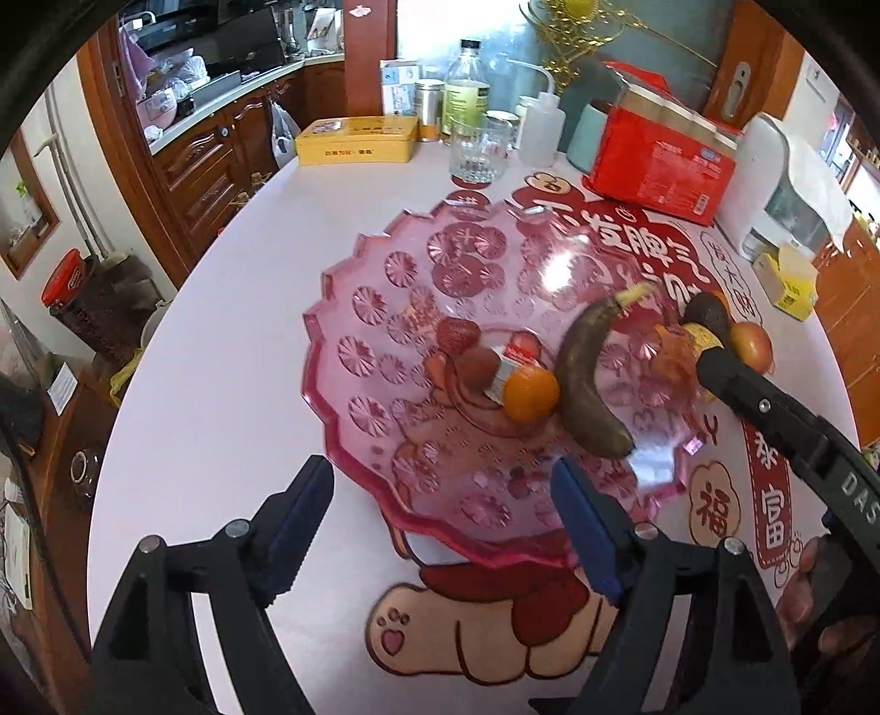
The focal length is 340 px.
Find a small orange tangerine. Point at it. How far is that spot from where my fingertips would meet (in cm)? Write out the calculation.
Where the fingertips would meet: at (437, 461), depth ~ 13.1 cm
Small orange tangerine: at (529, 395), depth ~ 21.6 cm
Ahead = object depth - fingertip depth = 21.6 - 13.1 = 8.5 cm
Right of the fingertips ~ 6.0 cm
Down from the fingertips ~ -2.0 cm
Distance = sqrt(ahead**2 + right**2 + down**2) = sqrt(8.5**2 + 6.0**2 + (-2.0)**2) = 10.6 cm
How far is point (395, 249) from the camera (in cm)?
25.0
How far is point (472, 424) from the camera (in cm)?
24.1
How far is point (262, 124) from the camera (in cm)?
113.8
